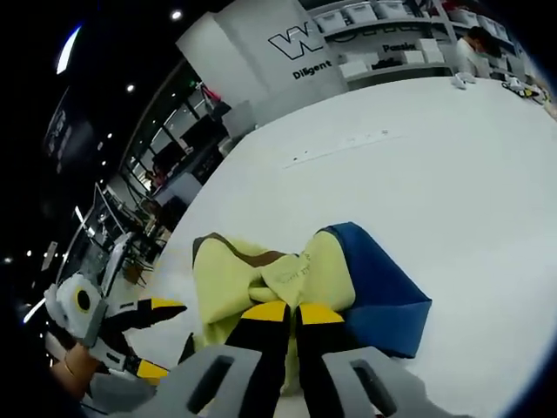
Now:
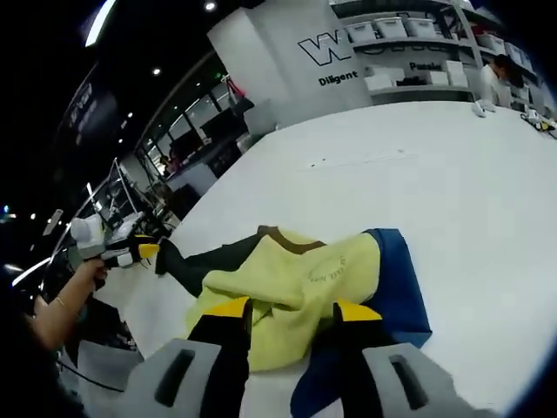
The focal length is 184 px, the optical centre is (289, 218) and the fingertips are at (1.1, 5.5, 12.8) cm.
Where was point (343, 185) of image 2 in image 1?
[328, 176]
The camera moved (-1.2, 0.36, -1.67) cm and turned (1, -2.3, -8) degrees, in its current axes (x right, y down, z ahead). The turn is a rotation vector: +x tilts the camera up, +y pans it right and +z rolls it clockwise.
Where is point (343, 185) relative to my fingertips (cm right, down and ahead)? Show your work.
In image 1: (328, 176)
Lens distortion: small
Without the rotation = (328, 176) rotated by (-1, 2.3, 8) degrees = (341, 185)
Disparity in x = 341 - 343 = -2 px, too small to triangulate
Depth by eye ≈ 34.8 cm
Right of the camera ≈ 10.7 cm
Down from the camera ≈ -6.4 cm
From the fingertips = (right, down, depth) - fingertips = (10.7, -6.4, 34.8) - (1.1, 5.5, 12.8) = (9.6, -11.9, 22.0) cm
Would closing now pinch that exact spot? no
